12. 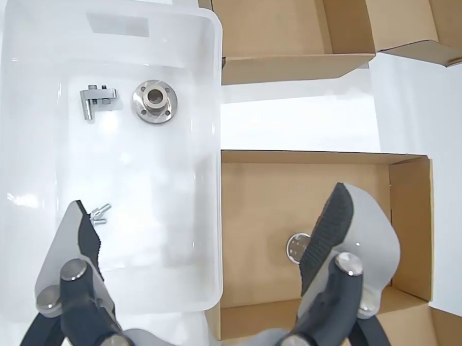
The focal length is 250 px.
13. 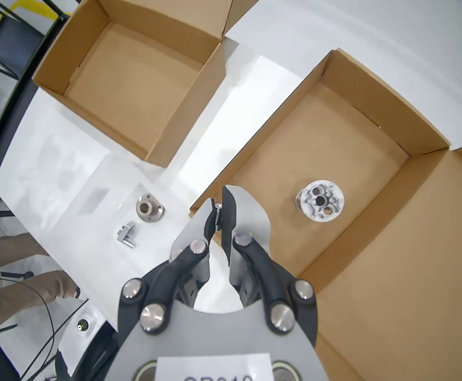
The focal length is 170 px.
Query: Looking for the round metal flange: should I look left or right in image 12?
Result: Left
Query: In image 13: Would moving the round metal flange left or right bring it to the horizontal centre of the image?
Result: Right
